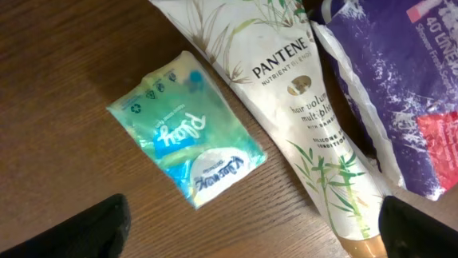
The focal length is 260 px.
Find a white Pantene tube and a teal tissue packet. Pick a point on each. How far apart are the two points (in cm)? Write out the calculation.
White Pantene tube: pixel (234, 10), depth ~ 13.3 cm
Teal tissue packet: pixel (174, 114), depth ~ 13.2 cm
Difference across the image ~ 6.2 cm
Depth difference = 13.3 - 13.2 = 0.1 cm
Distance = sqrt(difference across the image**2 + depth difference**2) = sqrt(6.2**2 + 0.1**2) = 6.2 cm
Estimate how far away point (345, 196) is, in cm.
15.9
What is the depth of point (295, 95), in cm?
14.2
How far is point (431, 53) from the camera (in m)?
0.12
